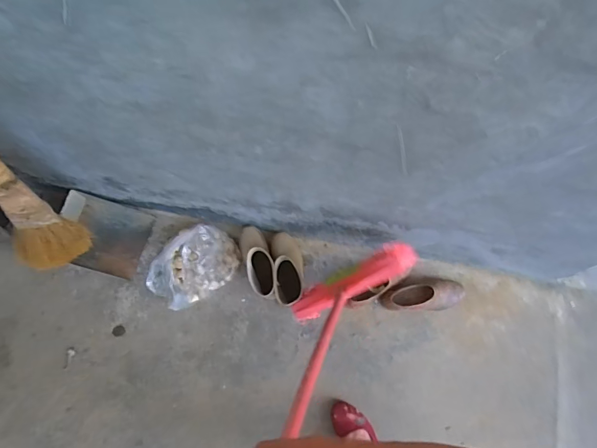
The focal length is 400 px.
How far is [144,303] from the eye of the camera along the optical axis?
3.889 ft

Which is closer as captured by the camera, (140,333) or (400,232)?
(400,232)

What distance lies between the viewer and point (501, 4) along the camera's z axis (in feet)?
1.276

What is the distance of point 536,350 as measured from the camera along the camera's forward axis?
3.577ft

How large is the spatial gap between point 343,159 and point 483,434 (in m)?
0.794

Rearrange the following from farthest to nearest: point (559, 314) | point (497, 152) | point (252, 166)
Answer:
point (559, 314) > point (252, 166) > point (497, 152)

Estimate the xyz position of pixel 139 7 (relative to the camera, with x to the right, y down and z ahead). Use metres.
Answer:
(-0.193, -0.262, 0.489)

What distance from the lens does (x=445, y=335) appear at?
3.593ft

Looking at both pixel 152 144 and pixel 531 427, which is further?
pixel 531 427

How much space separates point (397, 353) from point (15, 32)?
1.061m

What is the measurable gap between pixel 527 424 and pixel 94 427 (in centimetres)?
112.5

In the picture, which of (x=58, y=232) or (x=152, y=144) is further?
(x=58, y=232)

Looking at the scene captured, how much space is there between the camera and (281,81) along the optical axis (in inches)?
22.15

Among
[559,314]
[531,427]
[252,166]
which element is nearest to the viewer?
[252,166]

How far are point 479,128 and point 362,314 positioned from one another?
686mm

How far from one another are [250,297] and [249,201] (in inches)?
11.64

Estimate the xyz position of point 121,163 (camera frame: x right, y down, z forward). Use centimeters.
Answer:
(-44.0, -14.9, 100.5)

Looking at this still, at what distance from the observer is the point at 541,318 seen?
3.662 feet

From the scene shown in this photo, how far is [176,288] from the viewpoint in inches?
45.53

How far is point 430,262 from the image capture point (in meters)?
1.157

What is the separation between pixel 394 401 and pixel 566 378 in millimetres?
459

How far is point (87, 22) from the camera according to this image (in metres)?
0.532

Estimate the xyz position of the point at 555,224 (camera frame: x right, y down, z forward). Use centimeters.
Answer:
(50.6, 0.1, 79.5)
